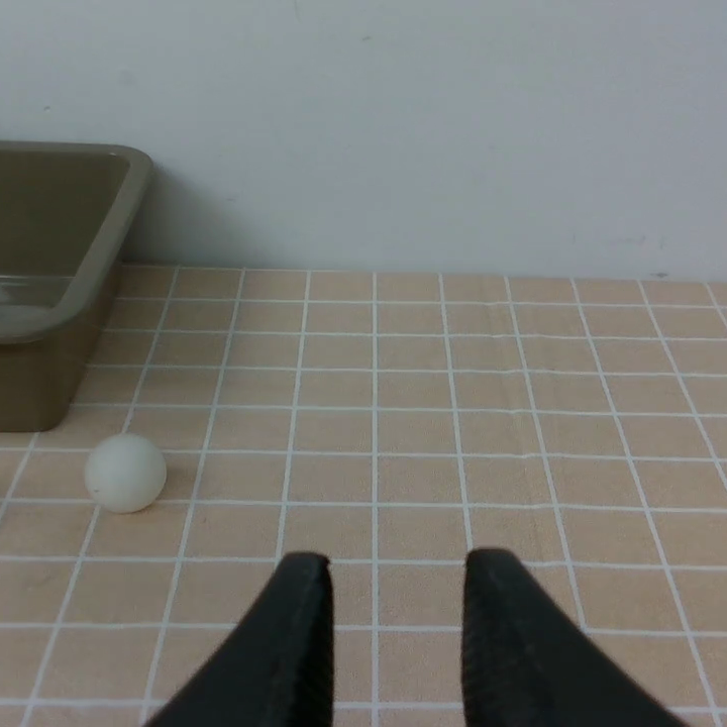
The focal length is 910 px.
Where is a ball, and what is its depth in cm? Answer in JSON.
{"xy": [123, 462], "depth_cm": 45.9}
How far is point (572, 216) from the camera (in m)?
0.654
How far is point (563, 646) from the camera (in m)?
0.089
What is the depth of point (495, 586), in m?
0.102
